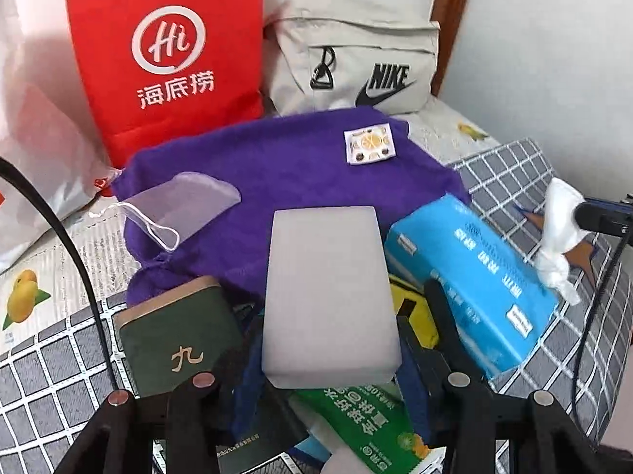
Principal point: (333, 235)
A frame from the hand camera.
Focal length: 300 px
- What is the position of the blue tissue pack in meters, measured from the camera along the axes x right, y down, z forward?
= (0.132, 0.043, 0.201)
